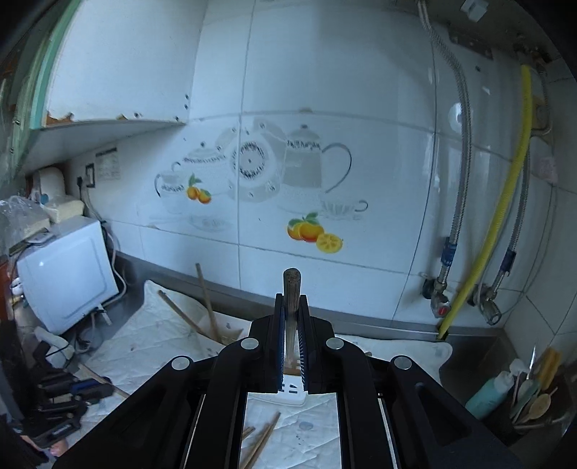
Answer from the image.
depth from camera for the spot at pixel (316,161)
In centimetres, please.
~33.8 centimetres
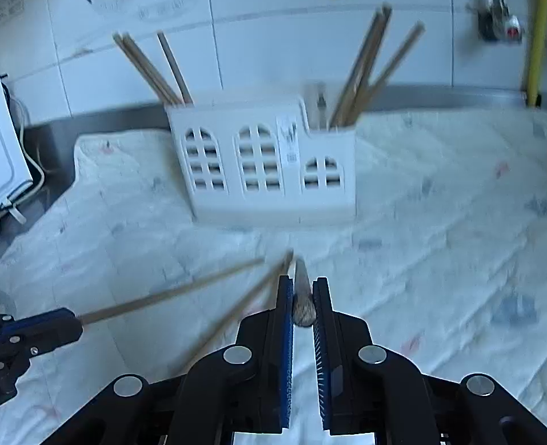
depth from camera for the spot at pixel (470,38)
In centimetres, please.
~36.7 centimetres
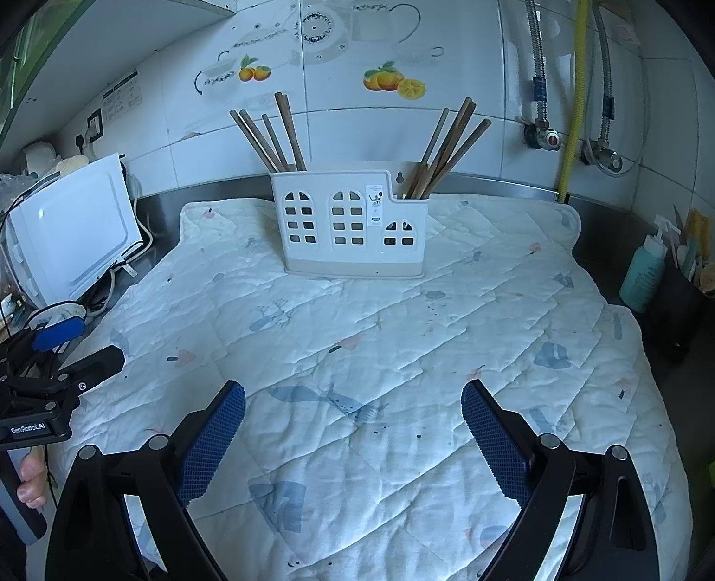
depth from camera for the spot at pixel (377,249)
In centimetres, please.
~35.4 centimetres
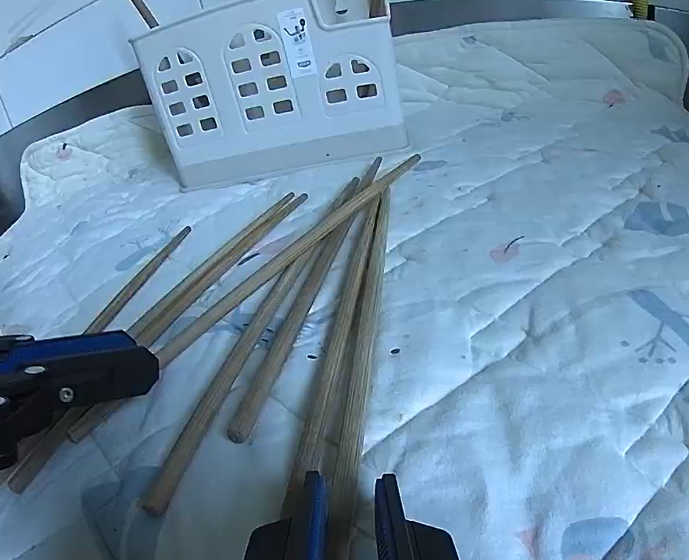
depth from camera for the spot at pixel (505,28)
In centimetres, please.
~40.0 centimetres
